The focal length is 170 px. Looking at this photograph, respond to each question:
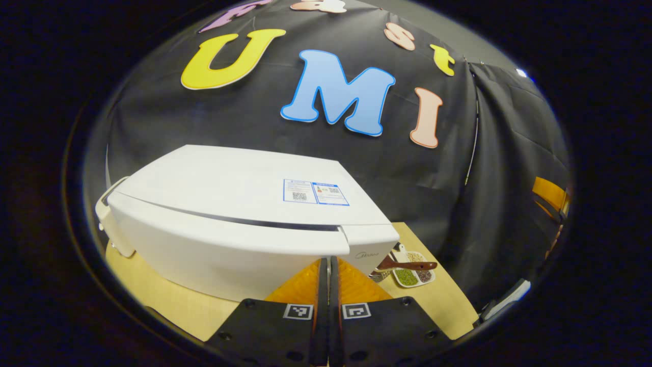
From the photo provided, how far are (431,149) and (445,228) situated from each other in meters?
0.558

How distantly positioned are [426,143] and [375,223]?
2.006ft

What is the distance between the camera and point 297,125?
0.467 metres

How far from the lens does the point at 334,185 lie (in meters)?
0.263

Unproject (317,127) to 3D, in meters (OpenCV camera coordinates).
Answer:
(-0.030, -0.215, 0.484)

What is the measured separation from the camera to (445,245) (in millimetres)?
733

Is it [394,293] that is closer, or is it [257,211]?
[257,211]

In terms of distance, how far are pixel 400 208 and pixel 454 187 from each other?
1.247 feet

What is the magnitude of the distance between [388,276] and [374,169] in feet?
1.402

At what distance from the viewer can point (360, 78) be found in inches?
17.02

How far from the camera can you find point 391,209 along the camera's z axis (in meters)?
0.682

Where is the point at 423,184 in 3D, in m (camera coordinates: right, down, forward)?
(0.447, -0.012, 0.657)

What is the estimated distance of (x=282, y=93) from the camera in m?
0.406

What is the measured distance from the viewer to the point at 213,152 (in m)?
0.277

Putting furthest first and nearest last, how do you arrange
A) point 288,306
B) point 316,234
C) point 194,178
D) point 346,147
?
point 346,147 → point 194,178 → point 316,234 → point 288,306

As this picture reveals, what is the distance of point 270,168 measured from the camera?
0.865 feet

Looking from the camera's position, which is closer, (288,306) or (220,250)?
(288,306)

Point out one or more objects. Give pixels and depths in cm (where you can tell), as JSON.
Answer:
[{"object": "wooden table", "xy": [168, 300]}, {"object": "divided dish", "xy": [413, 275], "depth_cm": 38.7}, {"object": "wire basket", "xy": [379, 276]}, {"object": "white microwave", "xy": [228, 224], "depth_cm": 12.9}]
